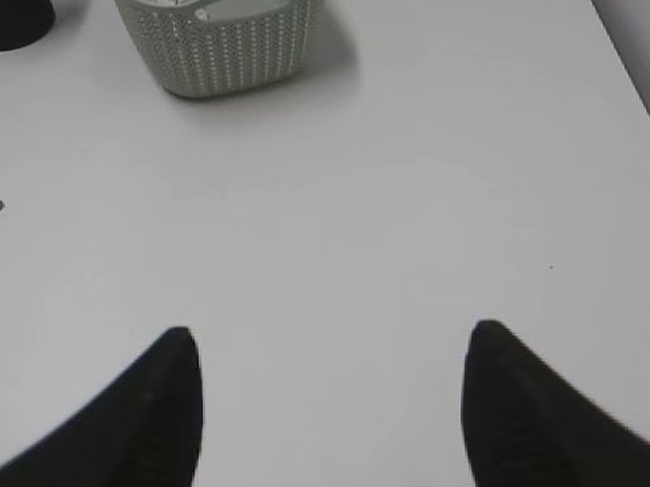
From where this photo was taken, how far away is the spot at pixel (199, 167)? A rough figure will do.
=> 0.46 m.
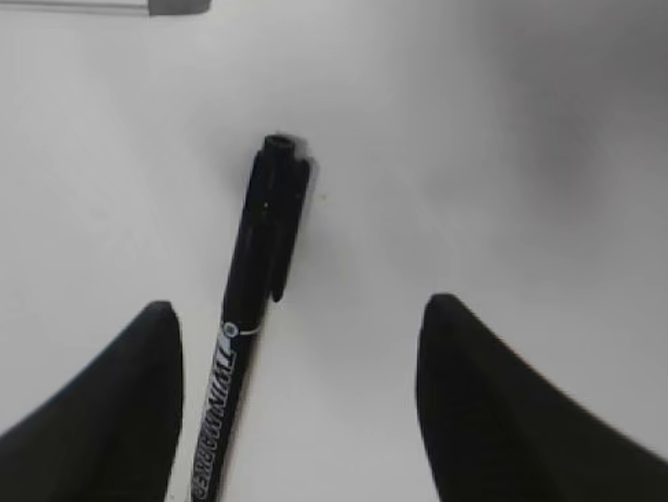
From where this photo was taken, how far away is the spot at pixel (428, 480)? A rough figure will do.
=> 0.20 m.
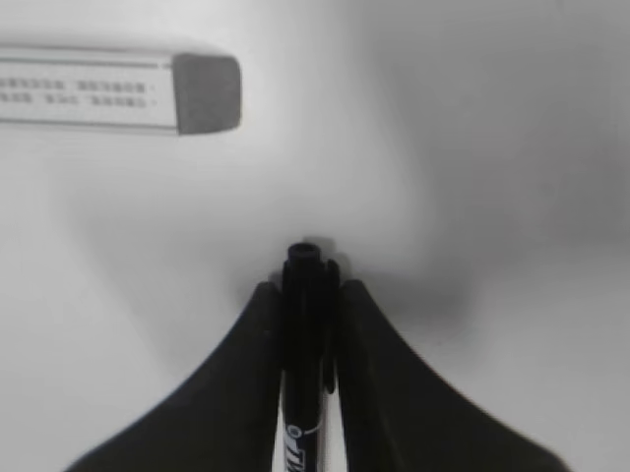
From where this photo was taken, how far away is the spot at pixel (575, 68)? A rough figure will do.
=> 0.10 m.
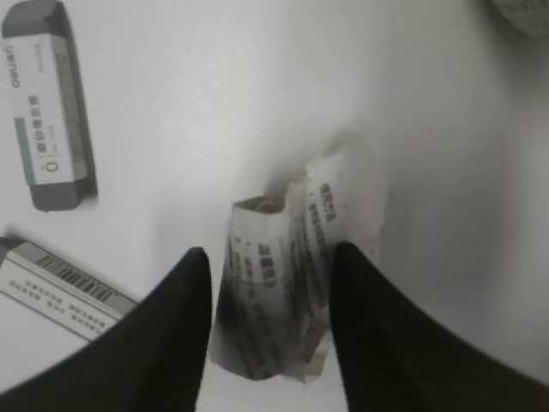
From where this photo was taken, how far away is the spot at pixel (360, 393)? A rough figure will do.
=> 0.09 m.
